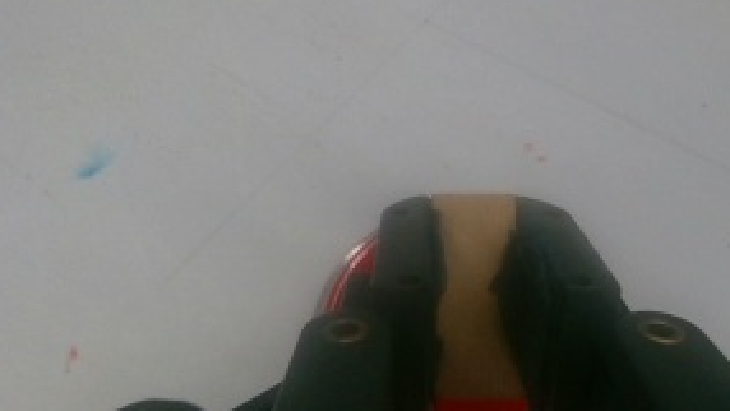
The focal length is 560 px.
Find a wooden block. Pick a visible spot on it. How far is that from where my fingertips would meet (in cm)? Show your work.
Where the fingertips would meet: at (469, 261), depth ≈ 11.2 cm
Wooden block: at (476, 218), depth ≈ 9.6 cm
Forward = object depth - fingertip depth = 9.6 - 11.2 = -1.6 cm
Right of the fingertips ≈ 0.0 cm
Down from the fingertips ≈ -0.8 cm
Distance = sqrt(forward^2 + right^2 + down^2) = sqrt((-1.6)^2 + 0.0^2 + (-0.8)^2) = 1.8 cm
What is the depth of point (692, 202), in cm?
17.8
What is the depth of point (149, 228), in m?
0.16
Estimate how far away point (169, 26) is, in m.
0.20
